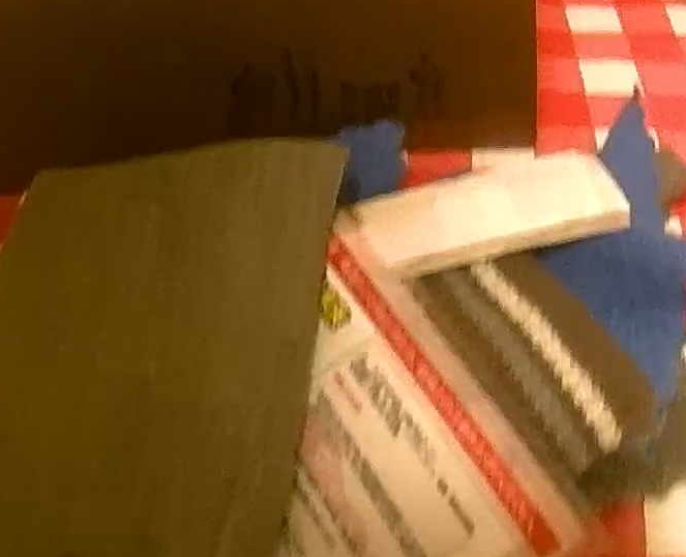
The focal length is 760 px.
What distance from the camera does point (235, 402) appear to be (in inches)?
8.29

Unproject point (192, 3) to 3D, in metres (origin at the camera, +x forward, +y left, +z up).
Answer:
(0.278, 0.054, 0.106)

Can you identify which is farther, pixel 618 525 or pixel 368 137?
pixel 368 137

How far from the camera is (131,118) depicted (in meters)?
0.326

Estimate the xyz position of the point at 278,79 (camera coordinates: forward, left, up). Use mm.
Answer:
(305, 25, 81)

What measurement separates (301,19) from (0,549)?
21.3 cm

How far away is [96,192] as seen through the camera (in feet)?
0.907

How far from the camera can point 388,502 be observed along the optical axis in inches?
7.68

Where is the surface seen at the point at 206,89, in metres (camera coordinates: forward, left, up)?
(0.311, 0.055, 0.079)

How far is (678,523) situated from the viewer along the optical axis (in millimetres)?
206

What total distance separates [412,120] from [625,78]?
115 mm

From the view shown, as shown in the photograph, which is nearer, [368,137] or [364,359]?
[364,359]

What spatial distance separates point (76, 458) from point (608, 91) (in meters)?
0.277

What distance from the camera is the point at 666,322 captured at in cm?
23.2

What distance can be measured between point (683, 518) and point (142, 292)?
18.2cm

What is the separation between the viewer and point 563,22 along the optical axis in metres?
0.384

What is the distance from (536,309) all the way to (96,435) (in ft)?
0.444

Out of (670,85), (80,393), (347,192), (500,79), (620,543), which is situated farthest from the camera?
(670,85)

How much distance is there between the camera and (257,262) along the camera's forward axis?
23.5 cm

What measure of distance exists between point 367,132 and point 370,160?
0.013 meters

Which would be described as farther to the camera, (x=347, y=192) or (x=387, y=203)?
(x=347, y=192)

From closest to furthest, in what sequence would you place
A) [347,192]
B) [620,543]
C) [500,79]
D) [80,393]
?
[620,543]
[80,393]
[347,192]
[500,79]

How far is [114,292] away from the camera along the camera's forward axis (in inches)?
9.71
